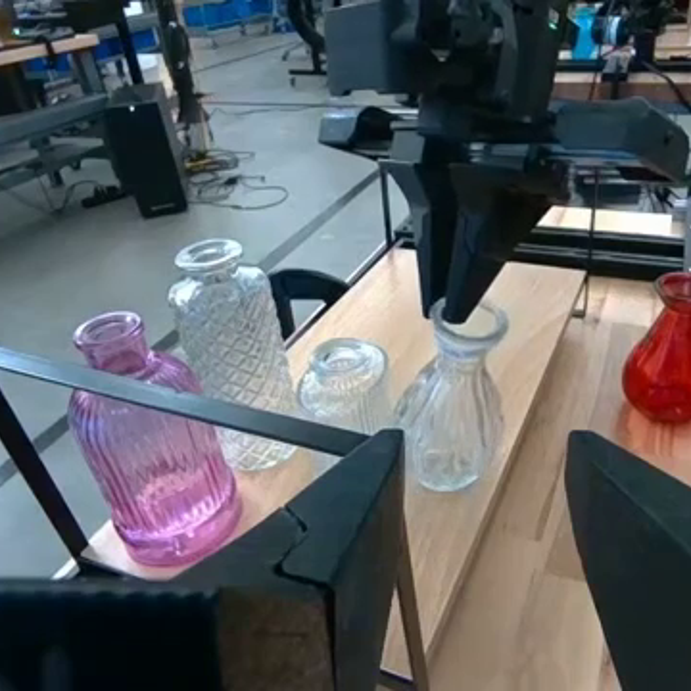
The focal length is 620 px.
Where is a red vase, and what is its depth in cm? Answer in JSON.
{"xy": [670, 375], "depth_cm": 44.1}
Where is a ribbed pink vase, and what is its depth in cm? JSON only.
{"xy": [162, 473], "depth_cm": 30.2}
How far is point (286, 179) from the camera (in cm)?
372.2
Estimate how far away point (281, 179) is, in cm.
372.7
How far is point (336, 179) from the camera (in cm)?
366.2
